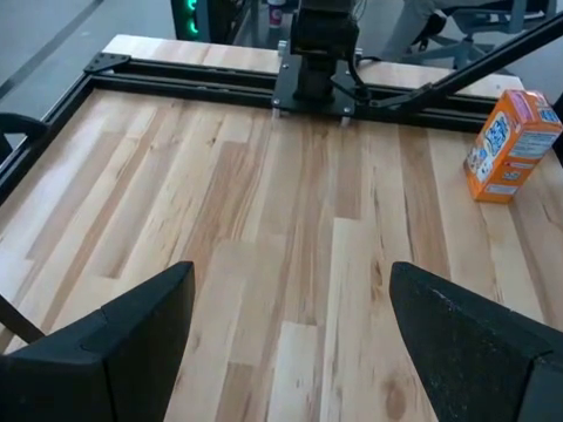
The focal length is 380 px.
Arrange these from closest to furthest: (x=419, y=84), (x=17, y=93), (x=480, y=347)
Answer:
(x=480, y=347)
(x=419, y=84)
(x=17, y=93)

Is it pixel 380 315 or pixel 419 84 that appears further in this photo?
pixel 419 84

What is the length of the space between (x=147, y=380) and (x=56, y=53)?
2.909 meters

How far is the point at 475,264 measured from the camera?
43.9 cm

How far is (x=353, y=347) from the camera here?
1.209ft

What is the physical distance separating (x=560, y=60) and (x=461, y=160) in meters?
2.434

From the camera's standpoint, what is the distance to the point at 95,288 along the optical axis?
38.9 centimetres

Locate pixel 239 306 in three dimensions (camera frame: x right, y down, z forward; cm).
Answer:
(-4.3, 9.8, 38.9)

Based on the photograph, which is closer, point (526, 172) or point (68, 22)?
point (526, 172)

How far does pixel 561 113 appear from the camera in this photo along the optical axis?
0.555 meters

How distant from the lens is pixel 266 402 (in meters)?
0.332

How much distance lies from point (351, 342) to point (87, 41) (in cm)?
282.3

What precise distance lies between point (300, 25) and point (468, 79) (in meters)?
0.242

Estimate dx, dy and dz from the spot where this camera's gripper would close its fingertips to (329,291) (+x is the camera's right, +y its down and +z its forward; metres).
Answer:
(0.045, 0.065, 0.297)

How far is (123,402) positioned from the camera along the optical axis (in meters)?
0.064

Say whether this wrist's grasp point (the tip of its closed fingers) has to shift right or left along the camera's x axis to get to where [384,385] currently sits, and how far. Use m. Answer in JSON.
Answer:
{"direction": "right", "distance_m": 0.088}

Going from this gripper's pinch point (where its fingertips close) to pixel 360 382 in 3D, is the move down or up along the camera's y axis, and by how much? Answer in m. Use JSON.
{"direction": "down", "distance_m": 0.137}

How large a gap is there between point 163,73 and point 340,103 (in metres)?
0.305

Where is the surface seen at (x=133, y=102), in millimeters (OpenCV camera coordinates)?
(-241, -176, 604)

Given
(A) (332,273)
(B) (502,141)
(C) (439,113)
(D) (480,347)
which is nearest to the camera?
(D) (480,347)

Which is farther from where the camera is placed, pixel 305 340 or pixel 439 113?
pixel 439 113

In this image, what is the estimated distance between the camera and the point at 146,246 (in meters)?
0.428

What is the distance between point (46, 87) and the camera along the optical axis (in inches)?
83.58

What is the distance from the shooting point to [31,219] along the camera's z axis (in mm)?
441

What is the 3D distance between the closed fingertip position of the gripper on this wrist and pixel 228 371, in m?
0.274

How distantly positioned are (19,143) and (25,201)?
0.103 meters

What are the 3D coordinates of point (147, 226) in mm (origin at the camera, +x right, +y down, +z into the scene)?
(-160, 19, 446)
